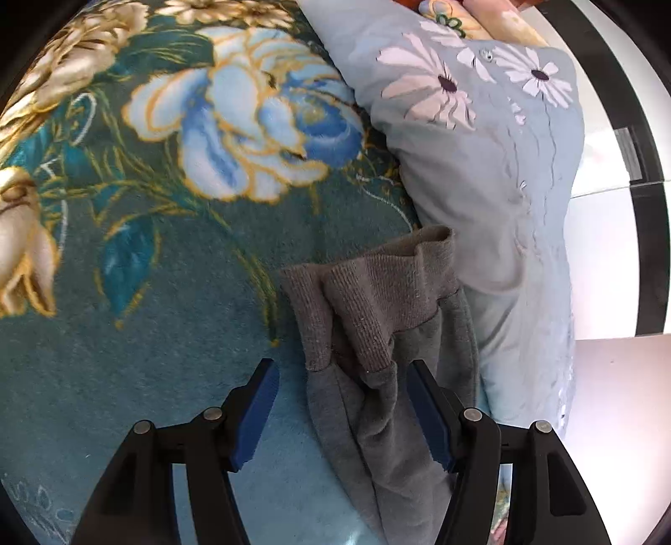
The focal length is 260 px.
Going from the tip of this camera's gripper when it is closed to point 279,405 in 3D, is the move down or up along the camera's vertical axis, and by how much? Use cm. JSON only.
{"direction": "down", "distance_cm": 2.8}

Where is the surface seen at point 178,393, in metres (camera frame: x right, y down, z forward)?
(-0.080, 0.050, 0.103)

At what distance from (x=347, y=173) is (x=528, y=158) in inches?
15.56

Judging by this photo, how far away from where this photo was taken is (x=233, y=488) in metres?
0.108

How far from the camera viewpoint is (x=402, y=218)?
204 millimetres

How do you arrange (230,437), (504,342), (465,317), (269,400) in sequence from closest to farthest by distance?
(230,437)
(269,400)
(465,317)
(504,342)

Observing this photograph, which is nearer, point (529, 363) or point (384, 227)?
point (384, 227)

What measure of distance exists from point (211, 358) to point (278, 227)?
0.266ft

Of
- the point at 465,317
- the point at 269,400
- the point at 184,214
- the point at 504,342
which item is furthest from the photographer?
the point at 504,342

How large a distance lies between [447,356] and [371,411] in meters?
0.075

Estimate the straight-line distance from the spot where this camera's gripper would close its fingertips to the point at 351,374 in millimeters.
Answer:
14

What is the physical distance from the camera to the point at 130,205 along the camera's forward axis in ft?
0.313

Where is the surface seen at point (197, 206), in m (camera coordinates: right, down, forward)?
(-0.076, -0.046, 0.118)

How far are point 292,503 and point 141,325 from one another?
141mm

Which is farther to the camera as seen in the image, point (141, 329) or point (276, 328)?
point (276, 328)

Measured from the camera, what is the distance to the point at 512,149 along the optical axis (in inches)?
10.64

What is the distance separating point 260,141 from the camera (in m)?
0.140

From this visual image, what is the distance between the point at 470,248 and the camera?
200 mm

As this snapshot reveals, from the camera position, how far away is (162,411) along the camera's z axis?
0.096 meters

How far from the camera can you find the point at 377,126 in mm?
193

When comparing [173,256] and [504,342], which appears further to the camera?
[504,342]

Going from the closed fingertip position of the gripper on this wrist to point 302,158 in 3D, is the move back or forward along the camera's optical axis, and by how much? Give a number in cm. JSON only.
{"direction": "forward", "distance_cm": 2.7}

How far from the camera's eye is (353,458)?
0.467ft

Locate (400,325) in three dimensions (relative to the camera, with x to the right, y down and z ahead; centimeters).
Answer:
(3.4, 1.8, 14.2)

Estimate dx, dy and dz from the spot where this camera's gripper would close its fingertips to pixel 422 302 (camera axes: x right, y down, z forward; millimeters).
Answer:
(47, -29, 11)

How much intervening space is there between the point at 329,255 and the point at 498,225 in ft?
0.501

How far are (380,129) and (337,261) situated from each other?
0.136 meters
